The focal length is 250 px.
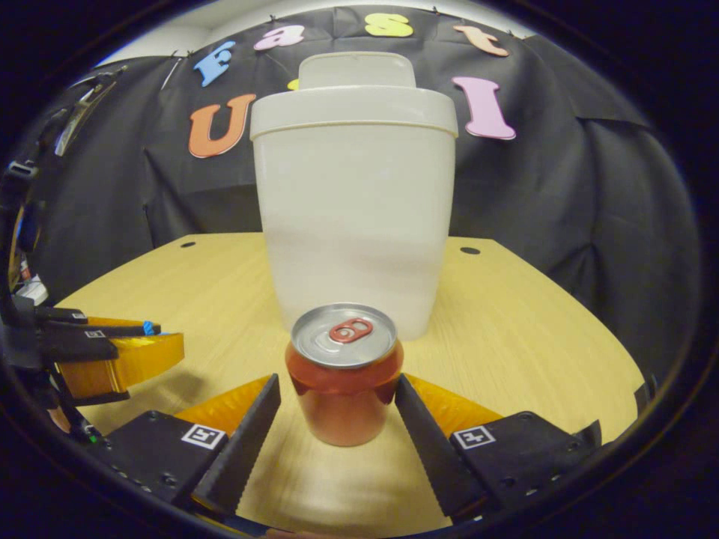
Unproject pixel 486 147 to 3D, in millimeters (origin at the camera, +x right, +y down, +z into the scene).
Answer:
(389, -416, 554)

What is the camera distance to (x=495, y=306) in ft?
1.113

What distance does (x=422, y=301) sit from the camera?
0.262 metres

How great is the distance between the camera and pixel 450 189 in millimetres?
205

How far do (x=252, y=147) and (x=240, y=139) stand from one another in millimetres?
69

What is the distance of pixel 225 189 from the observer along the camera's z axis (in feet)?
2.358

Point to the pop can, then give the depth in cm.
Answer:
(345, 371), 10.8 cm

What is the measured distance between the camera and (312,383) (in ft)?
0.355

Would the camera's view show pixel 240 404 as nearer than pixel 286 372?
Yes

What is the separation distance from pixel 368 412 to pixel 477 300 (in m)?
0.311

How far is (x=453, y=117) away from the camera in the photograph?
6.72 inches

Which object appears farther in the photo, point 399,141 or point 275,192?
point 275,192

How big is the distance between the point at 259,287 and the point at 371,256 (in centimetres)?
24.8

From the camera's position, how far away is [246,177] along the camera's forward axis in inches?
27.51

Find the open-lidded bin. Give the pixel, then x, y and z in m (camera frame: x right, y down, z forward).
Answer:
[353,202], at (-0.005, -0.068, 0.207)

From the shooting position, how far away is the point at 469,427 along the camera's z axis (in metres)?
0.076

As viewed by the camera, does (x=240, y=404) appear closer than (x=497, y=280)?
Yes

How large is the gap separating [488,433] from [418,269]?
19.4cm

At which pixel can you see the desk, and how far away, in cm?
(532,337), 25.8 cm

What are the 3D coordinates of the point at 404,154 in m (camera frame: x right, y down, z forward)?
(0.040, -0.112, 0.183)
